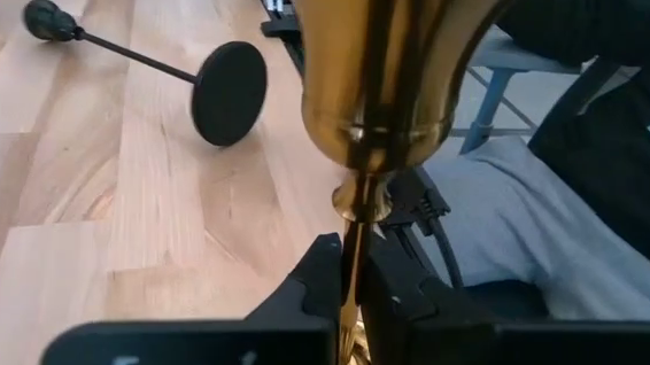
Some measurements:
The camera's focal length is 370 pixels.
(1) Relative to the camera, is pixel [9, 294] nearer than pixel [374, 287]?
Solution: Nope
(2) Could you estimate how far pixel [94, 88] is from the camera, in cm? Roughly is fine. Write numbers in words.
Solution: Twenty-eight centimetres
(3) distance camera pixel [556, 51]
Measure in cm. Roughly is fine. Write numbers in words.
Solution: Sixty-three centimetres
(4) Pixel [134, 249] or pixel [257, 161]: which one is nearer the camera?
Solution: Pixel [134, 249]
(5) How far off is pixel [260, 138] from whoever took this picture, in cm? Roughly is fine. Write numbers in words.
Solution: Twenty-seven centimetres
